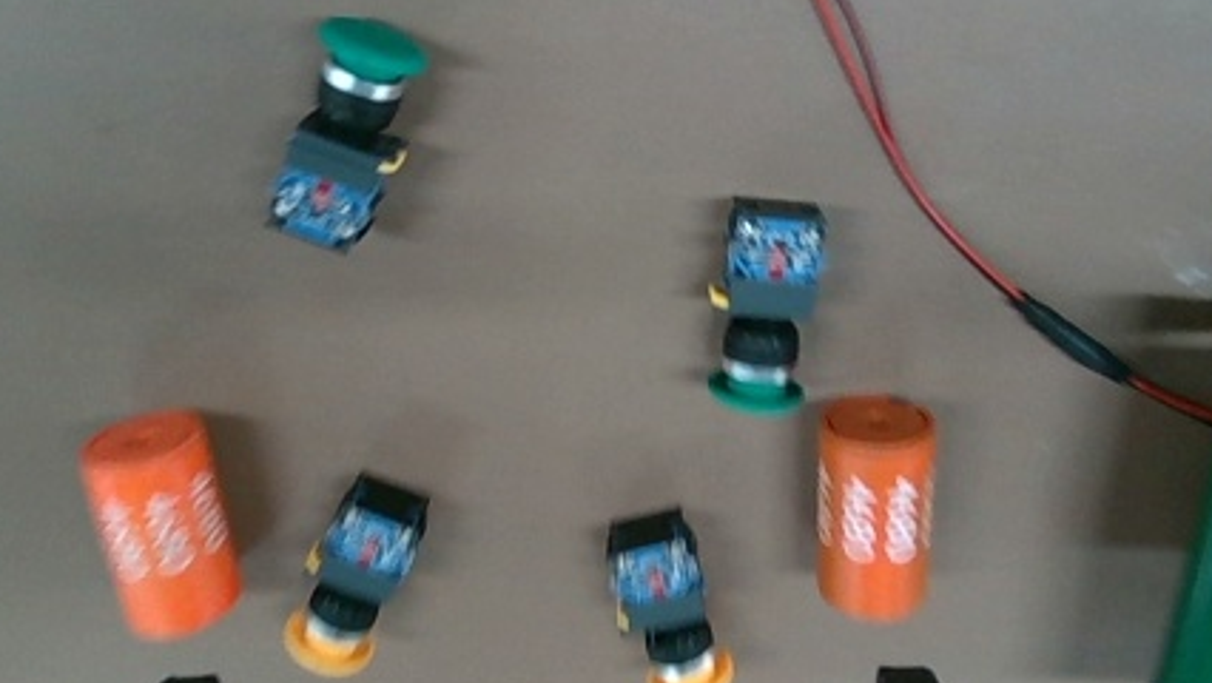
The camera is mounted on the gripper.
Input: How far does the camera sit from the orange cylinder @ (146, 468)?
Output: 42.5 centimeters
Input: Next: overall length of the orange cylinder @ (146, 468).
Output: 9.0 centimeters
